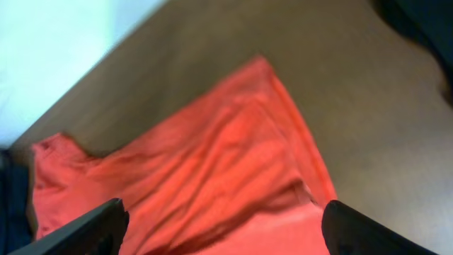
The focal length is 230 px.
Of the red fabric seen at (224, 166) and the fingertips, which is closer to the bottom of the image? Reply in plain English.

The fingertips are closer to the bottom edge than the red fabric seen at (224, 166).

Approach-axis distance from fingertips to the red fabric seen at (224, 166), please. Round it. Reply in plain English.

The remaining forward travel before the fingers are even with the red fabric seen at (224, 166) is 23 centimeters.

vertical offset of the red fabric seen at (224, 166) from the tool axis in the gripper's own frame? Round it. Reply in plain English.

The gripper's vertical error to the red fabric seen at (224, 166), expressed in its own frame, is 14 centimeters down.

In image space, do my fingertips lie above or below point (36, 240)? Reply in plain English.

In the frame, the fingertips are above point (36, 240).

